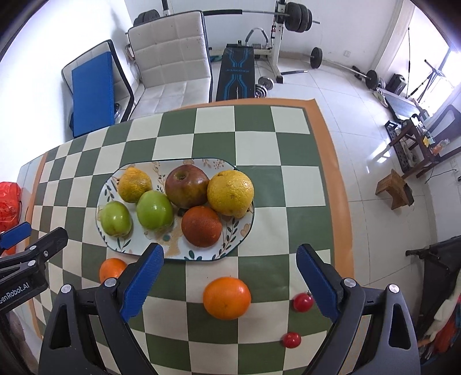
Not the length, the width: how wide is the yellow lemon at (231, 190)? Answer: 5.8cm or so.
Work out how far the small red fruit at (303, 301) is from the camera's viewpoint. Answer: Estimated at 20.8cm.
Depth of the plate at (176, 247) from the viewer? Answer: About 24.7cm from the camera.
